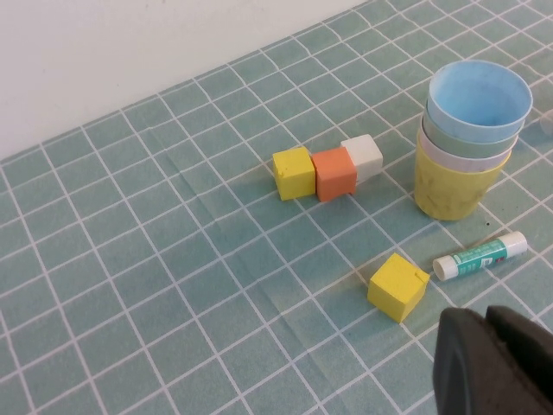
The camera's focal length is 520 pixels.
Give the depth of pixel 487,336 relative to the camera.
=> 3.8 in
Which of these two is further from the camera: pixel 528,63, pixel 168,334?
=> pixel 528,63
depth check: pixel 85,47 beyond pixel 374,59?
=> nope
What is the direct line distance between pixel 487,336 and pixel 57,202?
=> 20.5 in
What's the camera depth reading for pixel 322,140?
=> 22.7 in
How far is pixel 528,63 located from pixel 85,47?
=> 20.2 in
